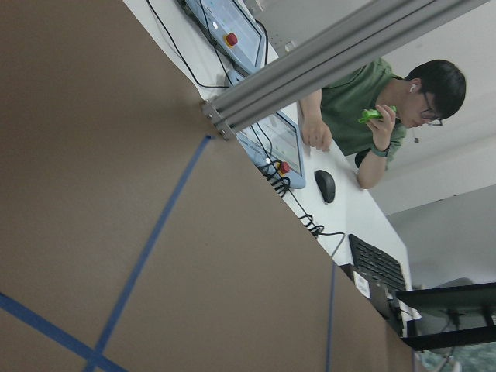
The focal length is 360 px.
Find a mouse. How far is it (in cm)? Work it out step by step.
Location: (324, 180)
Edge pixels: (320, 170), (333, 199)
Apparent span = √((333 − 320)² + (199 − 170)²) = 32 px
Real span ≈ 10.1 cm
Depth = focal length × real span / apparent span = 360 × 10.1 / 32 = 113.6 cm
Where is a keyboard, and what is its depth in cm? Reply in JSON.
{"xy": [374, 263], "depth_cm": 121.3}
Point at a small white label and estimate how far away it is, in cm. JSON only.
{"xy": [364, 284], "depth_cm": 96.1}
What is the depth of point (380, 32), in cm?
43.4
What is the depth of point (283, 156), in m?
0.93
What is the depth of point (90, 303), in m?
0.34
